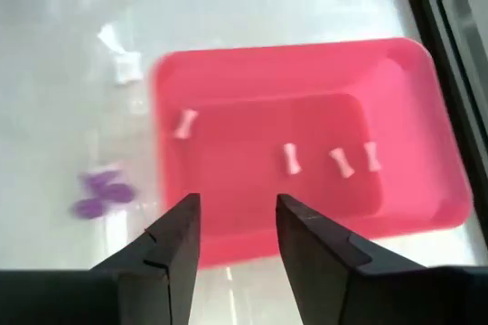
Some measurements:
(1) Which side of the image centre is crowded by the white bone near (338, 154), right or left?
Solution: Right.
(2) Which side of the pink bin near (323, 97) would you tap to send it away from the middle of the picture, left or right?
Solution: Left.
(3) Pulling the pink bin near (323, 97) toward the side edge of the photo it's closest to: right or left?
Solution: Right.
